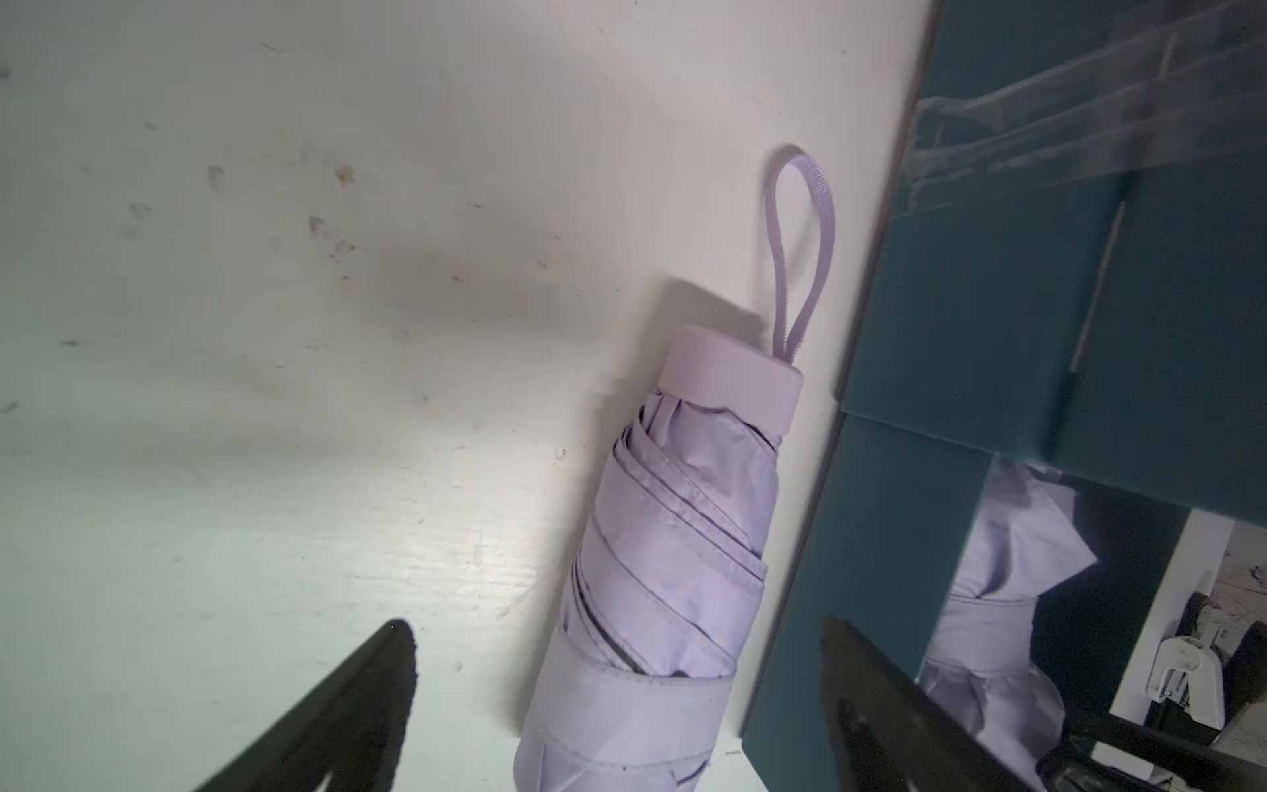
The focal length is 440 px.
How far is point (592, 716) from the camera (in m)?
0.138
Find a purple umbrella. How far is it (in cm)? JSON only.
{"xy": [666, 573], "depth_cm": 13.9}
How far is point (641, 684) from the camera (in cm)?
14.0
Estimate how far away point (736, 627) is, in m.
0.153
